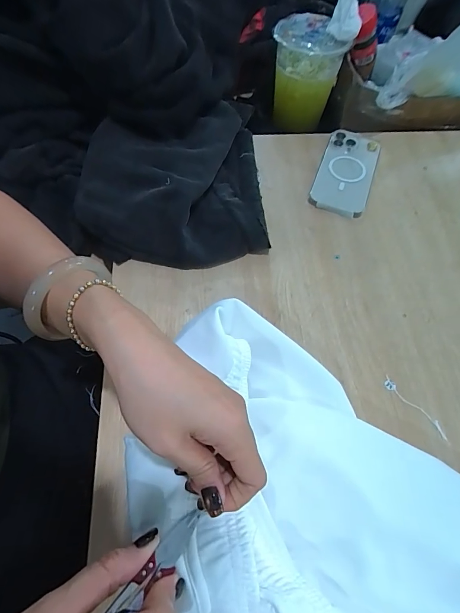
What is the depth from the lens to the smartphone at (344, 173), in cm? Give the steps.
Edge pixels: (358, 133), (332, 212)
Physical span parallel to the image plane ≈ 12.2 cm
Apparent span = √((358 − 332)² + (212 − 133)²) = 83 px
Focal length ≈ 340 px
Depth = focal length × physical span ÷ apparent span = 340 × 12.2 ÷ 83 = 50.0 cm
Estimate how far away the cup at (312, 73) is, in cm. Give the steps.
Edge pixels: (310, 13), (309, 132)
Physical span parallel to the image plane ≈ 20.0 cm
Apparent span = √((310 − 309)² + (132 − 13)²) = 119 px
Depth = focal length × physical span ÷ apparent span = 340 × 20.0 ÷ 119 = 57.1 cm
